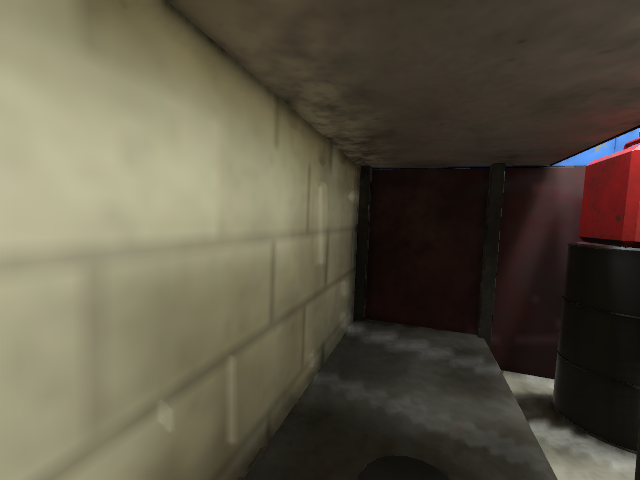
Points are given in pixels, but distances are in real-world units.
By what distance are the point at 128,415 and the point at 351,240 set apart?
1.146 metres

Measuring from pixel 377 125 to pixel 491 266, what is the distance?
0.848 m

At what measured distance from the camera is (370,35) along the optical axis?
41.4 centimetres

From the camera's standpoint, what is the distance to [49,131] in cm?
26.3

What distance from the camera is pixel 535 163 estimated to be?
48.10 inches

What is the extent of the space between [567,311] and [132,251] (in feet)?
4.256

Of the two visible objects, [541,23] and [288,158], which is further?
[288,158]

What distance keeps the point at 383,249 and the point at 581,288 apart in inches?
29.48

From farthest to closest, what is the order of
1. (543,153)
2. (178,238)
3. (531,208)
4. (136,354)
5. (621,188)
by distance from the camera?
(531,208) > (543,153) > (621,188) > (178,238) > (136,354)

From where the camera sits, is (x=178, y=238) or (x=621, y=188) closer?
(x=178, y=238)

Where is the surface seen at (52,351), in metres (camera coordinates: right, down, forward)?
(-0.244, 0.102, 0.275)

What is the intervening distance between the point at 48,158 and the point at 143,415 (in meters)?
0.310

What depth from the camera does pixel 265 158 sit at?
0.617 m

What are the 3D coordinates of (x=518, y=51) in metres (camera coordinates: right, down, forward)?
(0.289, -0.274, 0.439)

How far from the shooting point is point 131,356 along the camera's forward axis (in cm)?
35.3

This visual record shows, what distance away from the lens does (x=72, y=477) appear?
0.980ft

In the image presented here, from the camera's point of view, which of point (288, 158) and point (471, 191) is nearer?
point (288, 158)

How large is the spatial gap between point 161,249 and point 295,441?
1.752 ft

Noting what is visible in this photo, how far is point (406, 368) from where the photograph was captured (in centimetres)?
100.9

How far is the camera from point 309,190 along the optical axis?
863 millimetres

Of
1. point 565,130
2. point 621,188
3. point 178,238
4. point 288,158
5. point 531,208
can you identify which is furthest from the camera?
point 531,208

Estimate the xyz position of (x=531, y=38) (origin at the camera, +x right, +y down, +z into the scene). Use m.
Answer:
(0.286, -0.272, 0.407)

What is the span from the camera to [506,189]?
51.40 inches
